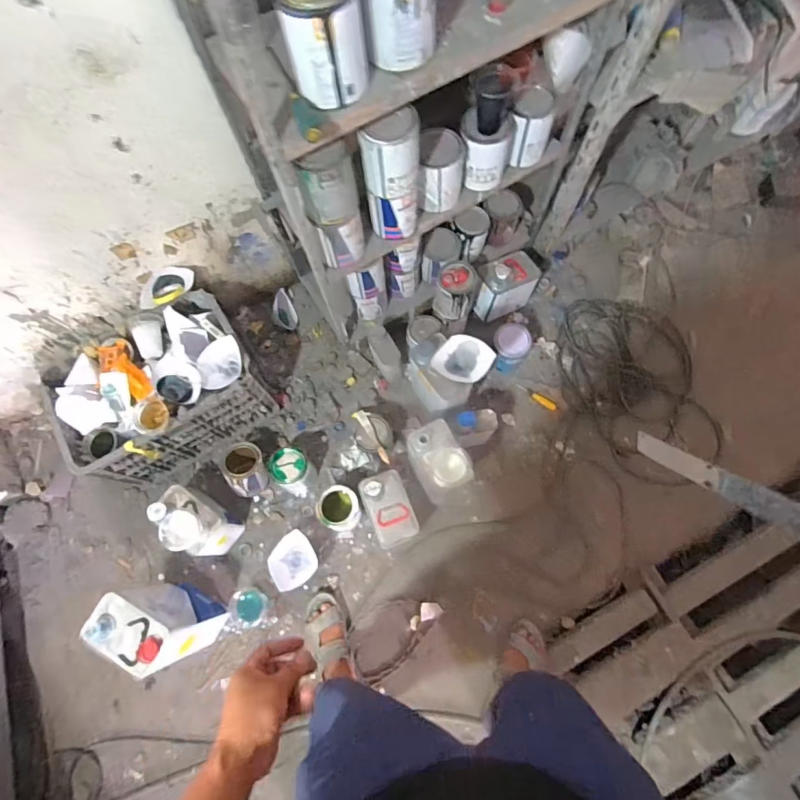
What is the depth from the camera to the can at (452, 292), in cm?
122.6
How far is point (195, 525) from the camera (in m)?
1.073
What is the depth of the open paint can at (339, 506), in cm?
118.7
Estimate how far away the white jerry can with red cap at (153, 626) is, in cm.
101.5
